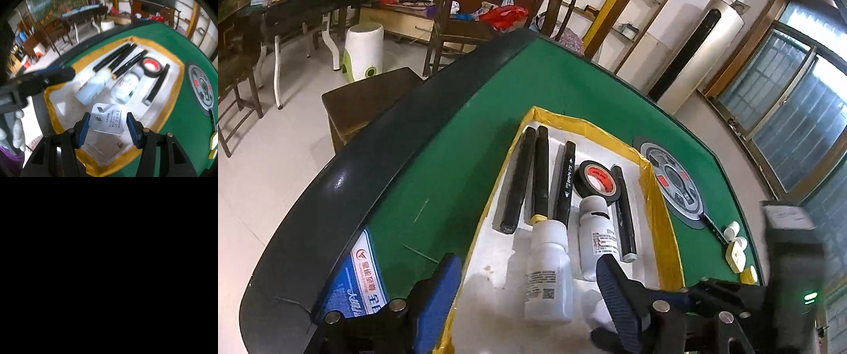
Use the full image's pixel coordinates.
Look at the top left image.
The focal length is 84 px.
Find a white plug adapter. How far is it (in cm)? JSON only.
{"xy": [107, 118], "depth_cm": 9.7}
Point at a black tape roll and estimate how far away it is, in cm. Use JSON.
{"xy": [151, 66], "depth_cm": 18.0}
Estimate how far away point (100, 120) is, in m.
0.10
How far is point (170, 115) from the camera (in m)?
0.14
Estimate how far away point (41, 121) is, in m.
0.16
